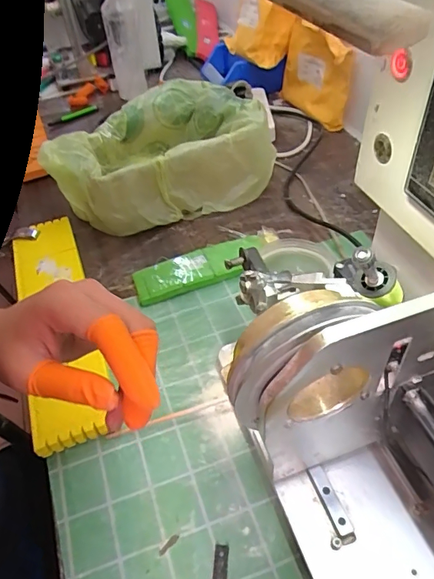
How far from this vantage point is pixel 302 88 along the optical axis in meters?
0.919

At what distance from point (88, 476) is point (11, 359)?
0.198m

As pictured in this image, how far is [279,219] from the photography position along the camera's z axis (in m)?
0.677

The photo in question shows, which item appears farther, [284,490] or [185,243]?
[185,243]

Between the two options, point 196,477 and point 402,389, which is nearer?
point 402,389

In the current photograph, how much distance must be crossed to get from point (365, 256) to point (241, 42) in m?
0.851

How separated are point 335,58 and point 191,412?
0.663 m

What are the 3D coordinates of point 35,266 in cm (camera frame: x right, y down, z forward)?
(-24.7, -3.2, 61.2)

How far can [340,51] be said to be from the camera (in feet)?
2.475

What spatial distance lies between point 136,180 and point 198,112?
17.6cm

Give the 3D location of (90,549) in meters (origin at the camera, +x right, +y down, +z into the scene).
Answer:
(-0.107, 0.220, 0.379)

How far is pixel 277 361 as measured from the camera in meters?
0.271

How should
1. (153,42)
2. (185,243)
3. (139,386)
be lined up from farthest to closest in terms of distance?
1. (153,42)
2. (185,243)
3. (139,386)

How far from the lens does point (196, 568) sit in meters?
0.363

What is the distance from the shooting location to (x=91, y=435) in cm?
43.3

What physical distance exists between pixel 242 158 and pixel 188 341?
29.5 centimetres

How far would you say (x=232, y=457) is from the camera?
424 mm

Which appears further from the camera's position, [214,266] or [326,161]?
[326,161]

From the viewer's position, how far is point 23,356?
0.276 m

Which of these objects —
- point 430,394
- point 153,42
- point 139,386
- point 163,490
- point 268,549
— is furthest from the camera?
point 153,42

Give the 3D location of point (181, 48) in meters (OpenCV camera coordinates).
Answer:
(-0.092, -0.635, 1.179)

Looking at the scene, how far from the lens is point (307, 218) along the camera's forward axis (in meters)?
0.654

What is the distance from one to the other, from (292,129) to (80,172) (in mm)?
435
